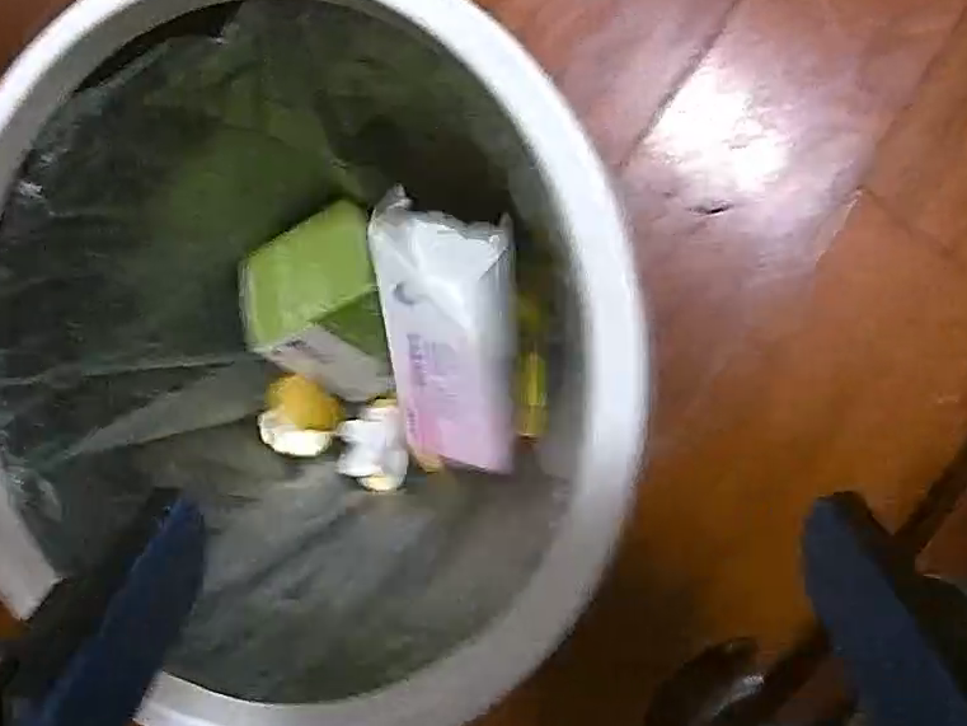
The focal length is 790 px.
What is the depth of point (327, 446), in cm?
42.0
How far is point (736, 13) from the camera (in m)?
0.450
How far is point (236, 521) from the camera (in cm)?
32.9
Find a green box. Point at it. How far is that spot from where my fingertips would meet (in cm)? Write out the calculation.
Where the fingertips would meet: pixel (510, 496), depth ≈ 12.9 cm
Green box: pixel (306, 285), depth ≈ 36.4 cm
Forward = object depth - fingertip depth = 36.4 - 12.9 = 23.5 cm
Right of the fingertips ≈ -9.4 cm
Down from the fingertips ≈ -3.4 cm
Distance = sqrt(forward^2 + right^2 + down^2) = sqrt(23.5^2 + (-9.4)^2 + (-3.4)^2) = 25.5 cm
